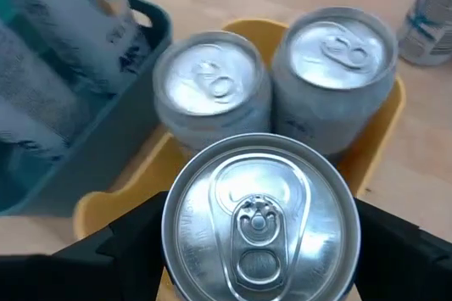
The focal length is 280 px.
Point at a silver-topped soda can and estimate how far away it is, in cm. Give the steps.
Pixel: (209, 75)
Opposite edges: (156, 106), (267, 72)
Size in pixels = sqrt((267 - 156)**2 + (106 - 72)**2) = 116 px
Physical size ~ 6.0 cm
Distance from the camera = focal length * physical size / size in pixels = 280 * 6.0 / 116 = 14.5 cm
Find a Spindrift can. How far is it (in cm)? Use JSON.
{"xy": [18, 103], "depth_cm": 15.4}
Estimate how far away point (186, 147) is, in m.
0.15
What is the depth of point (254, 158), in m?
0.09
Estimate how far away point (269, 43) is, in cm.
22.2
